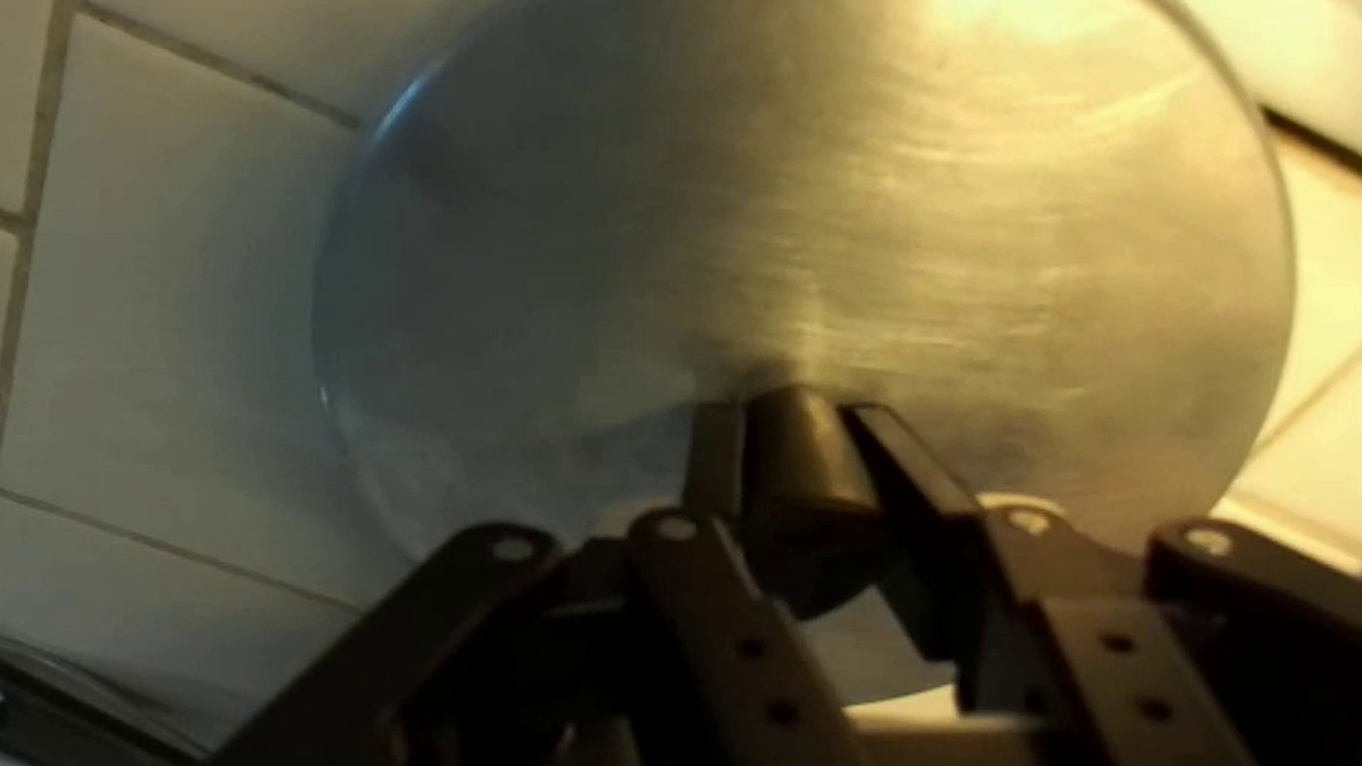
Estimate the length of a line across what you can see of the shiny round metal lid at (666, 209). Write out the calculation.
Actual size ≈ 13.4 cm
Edge pixels: (332, 211), (1285, 207)
Size in the image = √((1285 - 332)² + (211 - 207)²) = 953 px
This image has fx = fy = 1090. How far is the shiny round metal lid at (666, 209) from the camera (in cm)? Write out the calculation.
Distance = focal length × actual size / size in the image = 1090 × 13.4 / 953 = 15.3 cm
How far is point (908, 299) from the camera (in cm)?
15.7
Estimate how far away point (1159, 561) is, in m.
0.124
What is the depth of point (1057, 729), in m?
0.096
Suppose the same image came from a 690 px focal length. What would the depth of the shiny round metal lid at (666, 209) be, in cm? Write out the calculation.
Distance = focal length × actual size / size in the image = 690 × 13.4 / 953 = 9.7 cm
